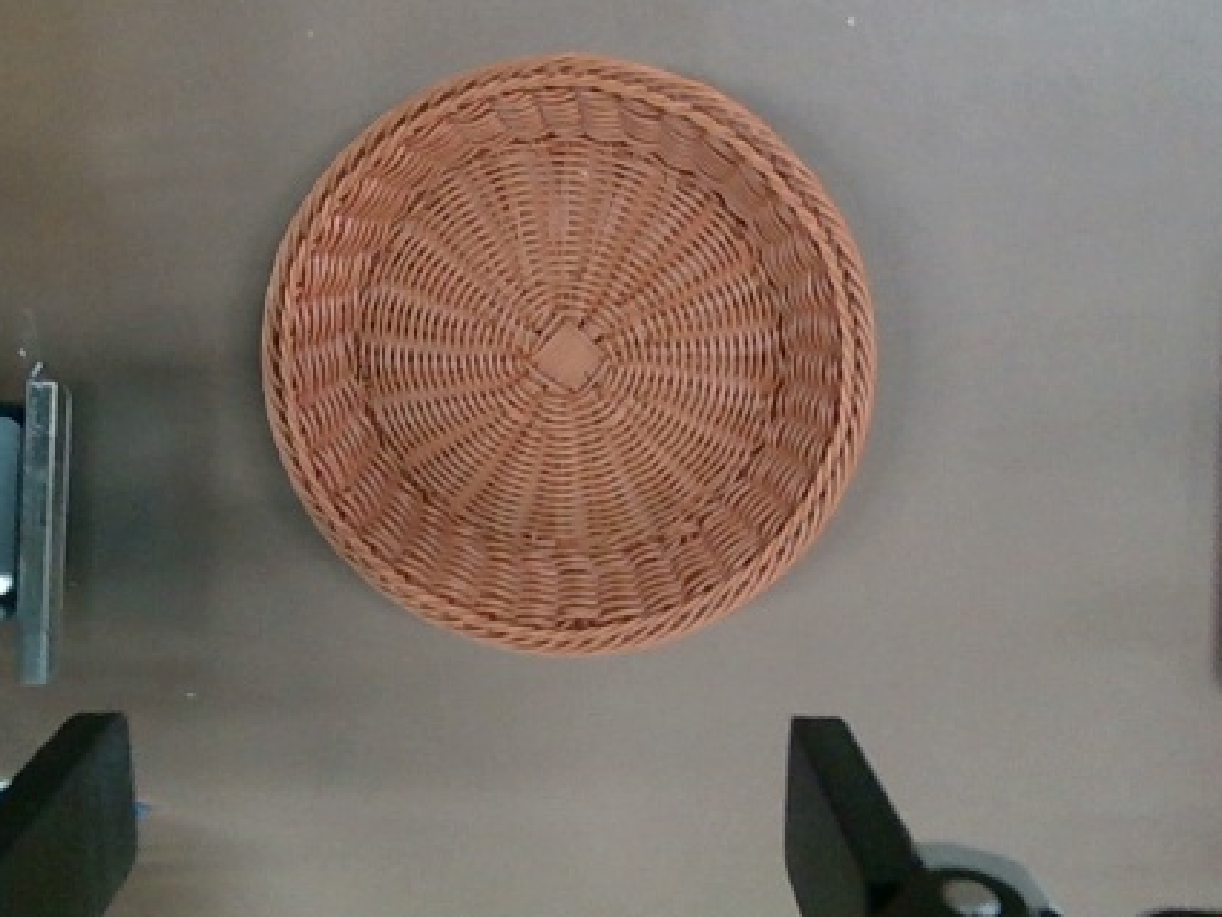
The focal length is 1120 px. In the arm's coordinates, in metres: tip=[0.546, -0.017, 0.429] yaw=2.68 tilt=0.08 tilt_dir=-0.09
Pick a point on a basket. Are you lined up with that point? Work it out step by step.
Basket: at (564, 357)
Going straight down, the gripper lands at: (582, 322)
Offset right in the image ≈ -0.009 m
Offset up in the image ≈ -0.019 m
Image right, in the arm's axes = (cos(yaw), sin(yaw)) = (cos(2.68), sin(2.68)) = (-0.895, 0.445)
Image up, in the arm's axes = (-sin(yaw), cos(yaw)) = (-0.445, -0.895)
Move = offset right × image right + offset up × image up = -0.009 × (-0.895, 0.445) + (-0.019) × (-0.445, -0.895) = (0.017, 0.013) m
Target = tip + move = (0.546, -0.017) + (0.017, 0.013) = (0.563, -0.004) m
Distance to move = √(0.017² + 0.013²) = 0.021 m
Lined up (within 0.02 m)? 0.021 ≥ 0.02, so no
